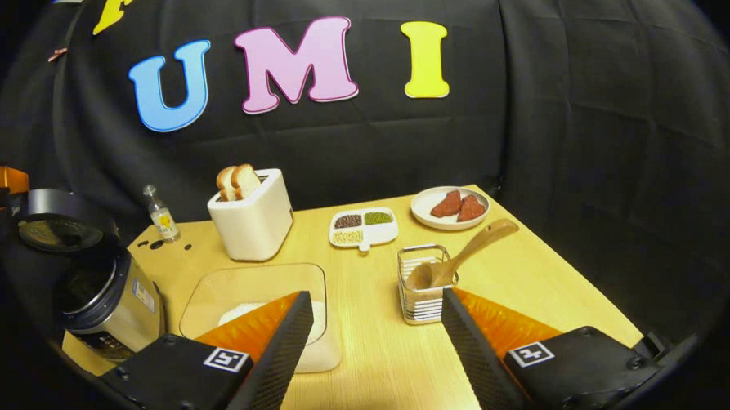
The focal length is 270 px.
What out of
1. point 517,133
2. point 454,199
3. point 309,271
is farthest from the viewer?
point 517,133

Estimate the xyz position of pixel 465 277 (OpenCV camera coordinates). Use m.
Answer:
(0.186, 0.158, 0.451)

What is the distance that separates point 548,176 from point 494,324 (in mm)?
1021

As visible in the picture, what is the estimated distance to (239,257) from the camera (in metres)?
0.57

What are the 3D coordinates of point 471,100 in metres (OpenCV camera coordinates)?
(0.404, -0.444, 0.860)

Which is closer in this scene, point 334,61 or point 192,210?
point 334,61

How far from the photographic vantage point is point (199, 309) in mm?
325

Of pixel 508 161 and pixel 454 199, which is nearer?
pixel 454 199

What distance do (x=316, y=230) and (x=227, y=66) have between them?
0.65 m

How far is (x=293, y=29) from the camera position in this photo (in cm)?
63.2

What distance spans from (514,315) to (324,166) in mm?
810

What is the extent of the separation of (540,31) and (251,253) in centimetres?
128.4

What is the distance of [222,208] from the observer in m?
0.49

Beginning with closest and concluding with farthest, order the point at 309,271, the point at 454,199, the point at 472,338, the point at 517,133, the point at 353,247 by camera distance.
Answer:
1. the point at 472,338
2. the point at 309,271
3. the point at 353,247
4. the point at 454,199
5. the point at 517,133

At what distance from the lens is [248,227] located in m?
0.52

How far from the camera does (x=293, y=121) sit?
77.0 centimetres

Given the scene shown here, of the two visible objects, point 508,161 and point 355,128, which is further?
point 508,161

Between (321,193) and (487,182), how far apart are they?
2.266ft

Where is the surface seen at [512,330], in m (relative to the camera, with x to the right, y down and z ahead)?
(0.061, 0.063, 0.086)

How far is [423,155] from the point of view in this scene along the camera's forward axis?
0.92 m

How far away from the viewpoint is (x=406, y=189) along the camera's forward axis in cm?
95.8

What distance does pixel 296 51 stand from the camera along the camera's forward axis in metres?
0.67

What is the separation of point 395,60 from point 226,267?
869 millimetres
